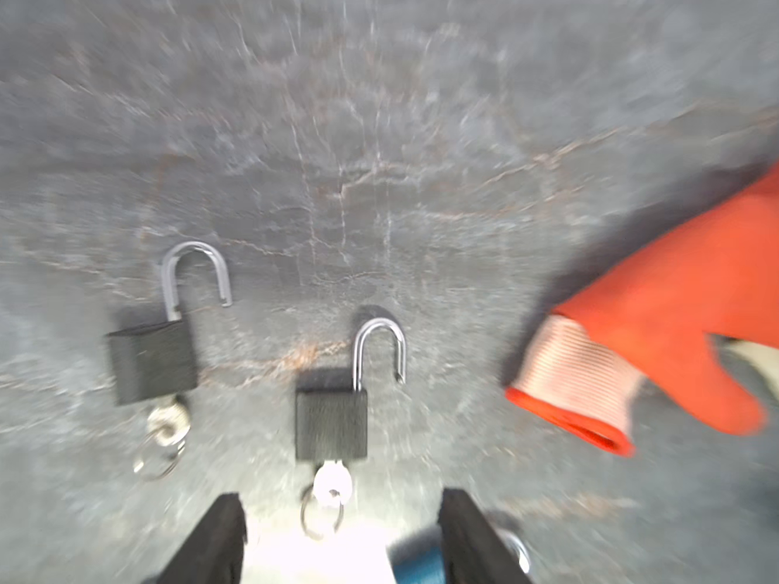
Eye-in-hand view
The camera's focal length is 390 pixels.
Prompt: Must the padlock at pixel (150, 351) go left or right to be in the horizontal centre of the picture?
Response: right

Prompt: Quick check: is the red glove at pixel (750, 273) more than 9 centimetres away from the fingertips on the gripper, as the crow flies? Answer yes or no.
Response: Yes

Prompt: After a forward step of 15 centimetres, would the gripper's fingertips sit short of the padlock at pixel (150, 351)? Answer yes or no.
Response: No

